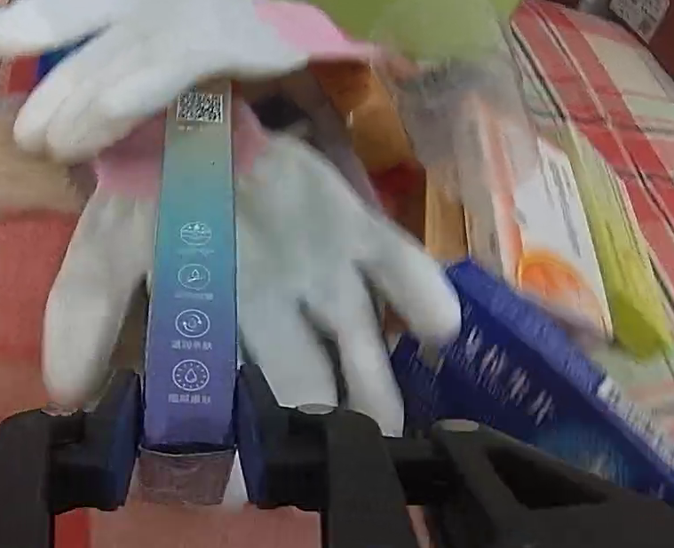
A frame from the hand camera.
[INFO] 3D distance between the spot at column 173, row 527 and the spot at column 575, row 392: 12.7 centimetres
[INFO] d(the spot at column 565, row 115, the spot at column 56, row 296): 36.8 centimetres
[INFO] the spot at column 575, row 392 depth estimate: 19.0 centimetres
[INFO] farther object (the spot at column 635, row 384 | the spot at column 253, row 336): the spot at column 635, row 384
[INFO] the spot at column 56, row 296 range from camera: 20.1 centimetres
